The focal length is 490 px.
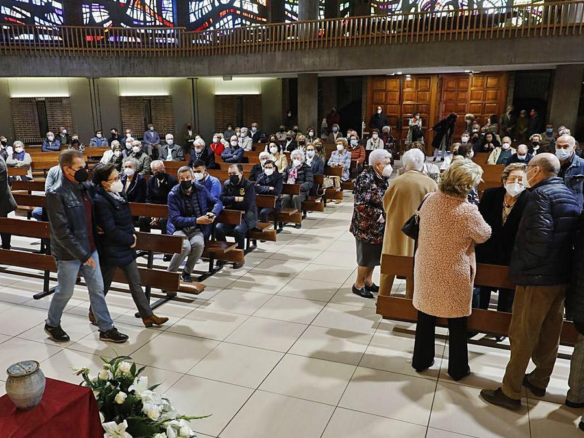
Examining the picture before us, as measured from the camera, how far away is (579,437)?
3.05m

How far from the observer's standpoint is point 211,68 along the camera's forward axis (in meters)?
15.3

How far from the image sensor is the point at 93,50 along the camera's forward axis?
49.8 ft

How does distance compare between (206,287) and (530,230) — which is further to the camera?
(206,287)

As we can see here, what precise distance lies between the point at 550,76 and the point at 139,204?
569 inches

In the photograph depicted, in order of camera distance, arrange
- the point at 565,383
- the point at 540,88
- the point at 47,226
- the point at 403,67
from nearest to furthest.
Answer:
the point at 565,383 < the point at 47,226 < the point at 403,67 < the point at 540,88

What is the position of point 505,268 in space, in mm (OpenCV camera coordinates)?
(1573, 369, 3678)

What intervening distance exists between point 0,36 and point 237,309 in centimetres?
1413

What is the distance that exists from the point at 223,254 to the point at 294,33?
1037cm

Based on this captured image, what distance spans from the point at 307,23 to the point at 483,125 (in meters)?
7.06

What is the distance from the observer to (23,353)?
13.1ft

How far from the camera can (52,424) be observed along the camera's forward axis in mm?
1723

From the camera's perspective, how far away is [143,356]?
3.97 metres

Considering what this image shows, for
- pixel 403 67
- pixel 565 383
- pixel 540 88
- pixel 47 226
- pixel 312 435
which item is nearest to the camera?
pixel 312 435

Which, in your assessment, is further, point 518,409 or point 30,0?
point 30,0

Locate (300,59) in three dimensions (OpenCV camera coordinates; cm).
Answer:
(22, -465, 1420)

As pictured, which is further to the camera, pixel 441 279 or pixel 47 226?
pixel 47 226

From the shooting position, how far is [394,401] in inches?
134

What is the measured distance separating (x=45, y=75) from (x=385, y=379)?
15.1m

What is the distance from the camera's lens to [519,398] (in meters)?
3.34

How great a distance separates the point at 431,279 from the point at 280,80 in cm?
1687

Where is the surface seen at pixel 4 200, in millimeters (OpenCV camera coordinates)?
(-3502, -221, 5761)

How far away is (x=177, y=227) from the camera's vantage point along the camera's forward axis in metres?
5.53
